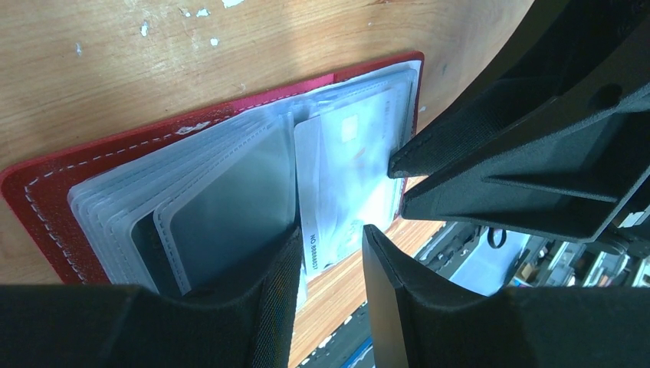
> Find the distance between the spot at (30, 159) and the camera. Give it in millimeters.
~75 mm
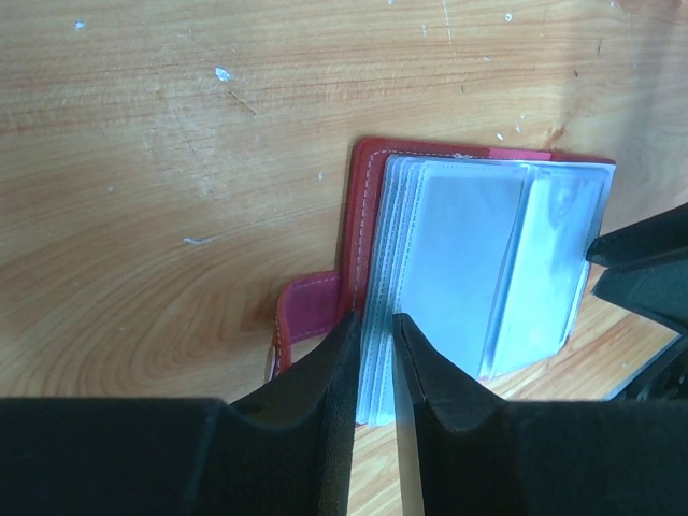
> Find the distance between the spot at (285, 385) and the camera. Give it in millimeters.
~86 mm
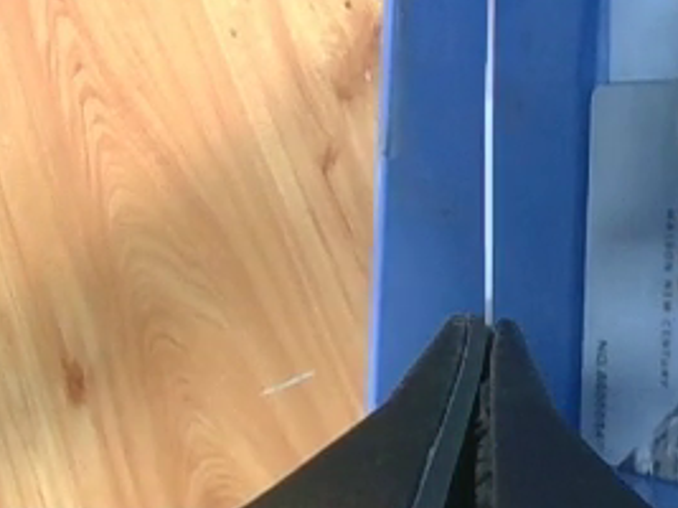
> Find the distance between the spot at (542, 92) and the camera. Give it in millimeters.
~228 mm
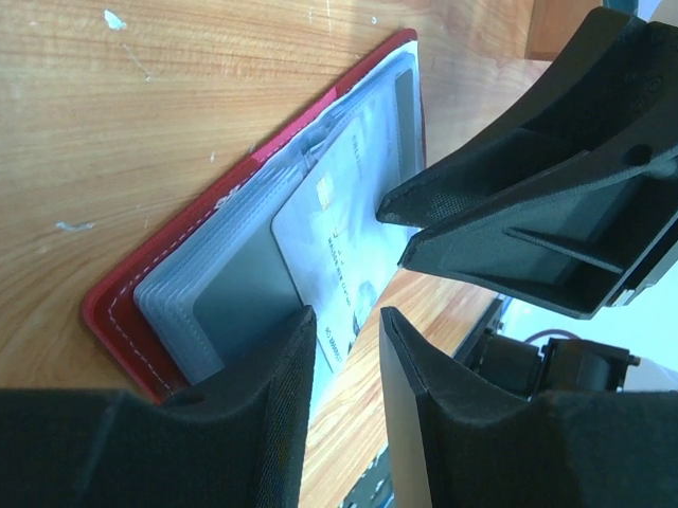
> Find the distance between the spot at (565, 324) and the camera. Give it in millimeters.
~761 mm
